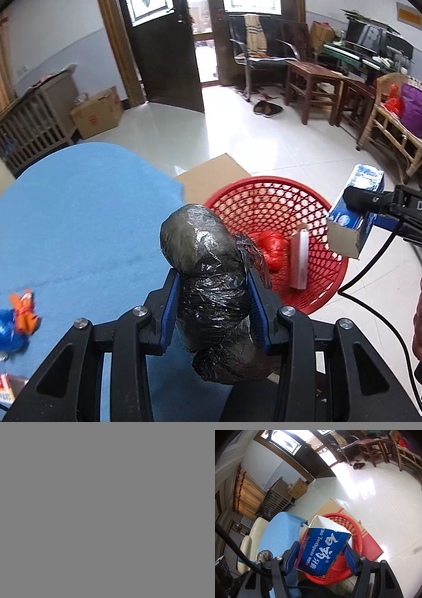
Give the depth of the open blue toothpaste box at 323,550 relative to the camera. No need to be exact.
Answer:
about 0.1 m
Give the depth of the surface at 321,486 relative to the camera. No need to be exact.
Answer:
about 1.7 m
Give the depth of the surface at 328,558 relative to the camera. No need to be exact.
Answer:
about 0.1 m
